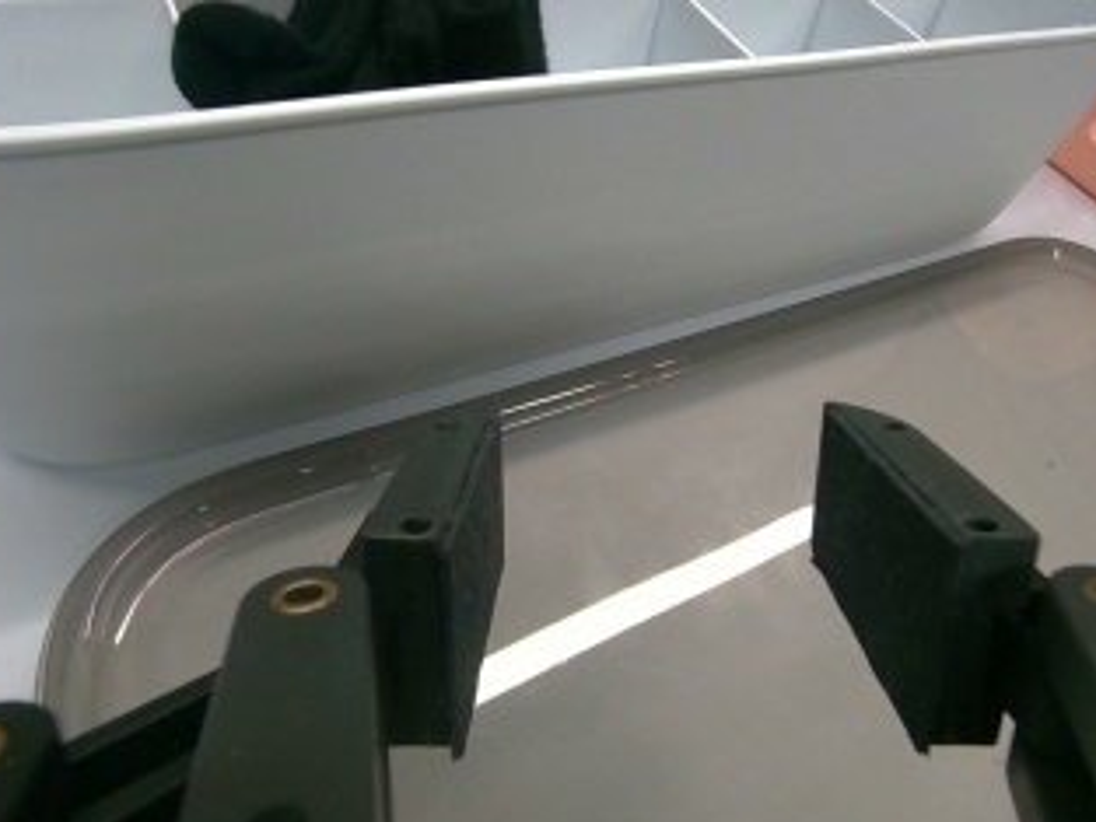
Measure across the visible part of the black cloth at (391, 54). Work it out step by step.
Physical span ≈ 6.2 cm
Opposite edges: (173, 54), (544, 54)
Apparent span = 544 − 173 = 371 px
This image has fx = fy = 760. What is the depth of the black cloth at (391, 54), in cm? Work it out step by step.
Depth = focal length × physical span / apparent span = 760 × 6.2 / 371 = 12.7 cm
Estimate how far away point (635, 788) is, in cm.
13.0
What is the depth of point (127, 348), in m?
0.121
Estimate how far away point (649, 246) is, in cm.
16.4
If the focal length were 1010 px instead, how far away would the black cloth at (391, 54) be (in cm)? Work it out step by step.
Depth = focal length × physical span / apparent span = 1010 × 6.2 / 371 = 16.9 cm
